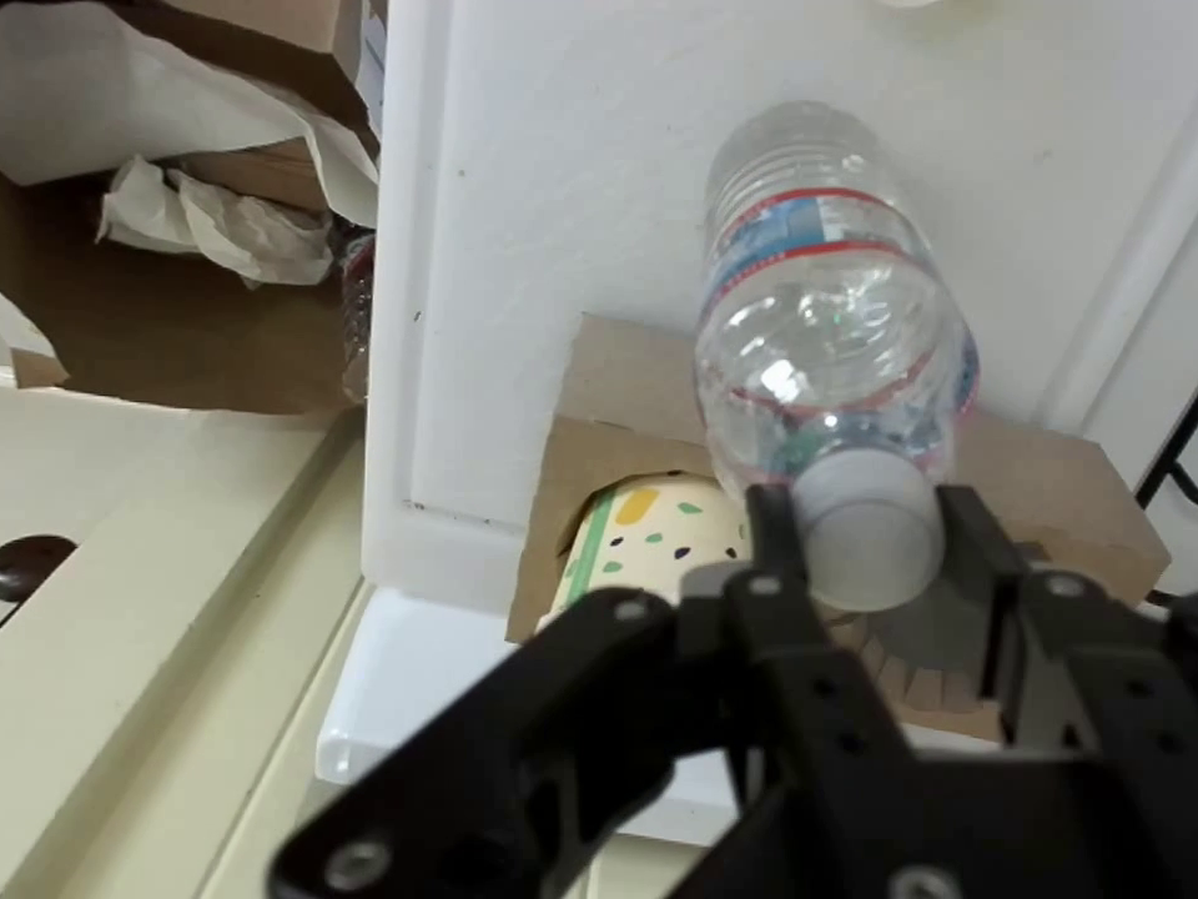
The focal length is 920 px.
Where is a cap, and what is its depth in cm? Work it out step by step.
Position in the image: (869, 522)
Opposite edges: (853, 449), (888, 608)
Size in the image = sqrt((888 - 853)^2 + (608 - 449)^2) = 163 px
Physical size ≈ 2.9 cm
Distance = focal length * physical size / size in the image = 920 * 2.9 / 163 = 16.4 cm
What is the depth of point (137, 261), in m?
0.56
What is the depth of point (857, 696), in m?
0.10
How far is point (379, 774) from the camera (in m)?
0.09
